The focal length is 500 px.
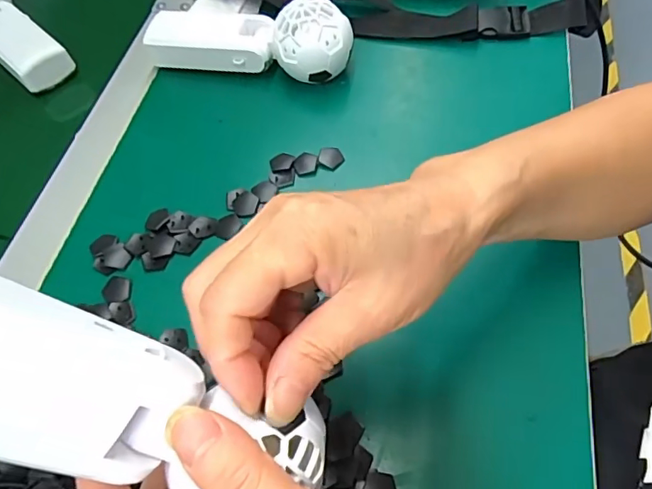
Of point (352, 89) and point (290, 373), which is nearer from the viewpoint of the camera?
point (290, 373)

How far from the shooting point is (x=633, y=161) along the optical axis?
24.0 cm

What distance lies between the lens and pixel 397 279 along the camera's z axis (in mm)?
182

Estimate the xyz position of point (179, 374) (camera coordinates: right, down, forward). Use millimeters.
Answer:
(-52, 46, 181)

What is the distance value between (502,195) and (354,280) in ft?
0.251

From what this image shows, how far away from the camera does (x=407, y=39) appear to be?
1.403 feet

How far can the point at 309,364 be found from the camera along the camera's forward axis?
0.187 m

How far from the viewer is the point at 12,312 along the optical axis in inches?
6.32

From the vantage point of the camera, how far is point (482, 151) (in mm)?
236

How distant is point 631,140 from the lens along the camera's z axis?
0.244 m

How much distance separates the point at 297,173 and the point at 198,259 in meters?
0.093

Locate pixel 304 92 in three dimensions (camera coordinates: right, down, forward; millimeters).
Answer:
(-17, -125, 411)

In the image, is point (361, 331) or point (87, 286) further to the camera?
point (87, 286)

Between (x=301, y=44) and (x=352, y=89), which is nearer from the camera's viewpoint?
(x=301, y=44)

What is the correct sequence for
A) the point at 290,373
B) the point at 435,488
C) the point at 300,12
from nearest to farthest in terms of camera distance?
the point at 290,373
the point at 435,488
the point at 300,12

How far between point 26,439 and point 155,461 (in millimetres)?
44

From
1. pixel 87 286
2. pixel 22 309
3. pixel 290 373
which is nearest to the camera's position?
pixel 22 309

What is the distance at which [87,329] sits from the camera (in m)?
0.171

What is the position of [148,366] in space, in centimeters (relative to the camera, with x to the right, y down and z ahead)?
(-6.1, 4.2, 17.6)

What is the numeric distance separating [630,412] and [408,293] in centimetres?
20.0

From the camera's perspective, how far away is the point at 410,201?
0.192m

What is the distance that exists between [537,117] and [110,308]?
1.140ft

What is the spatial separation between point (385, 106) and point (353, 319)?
0.259 m
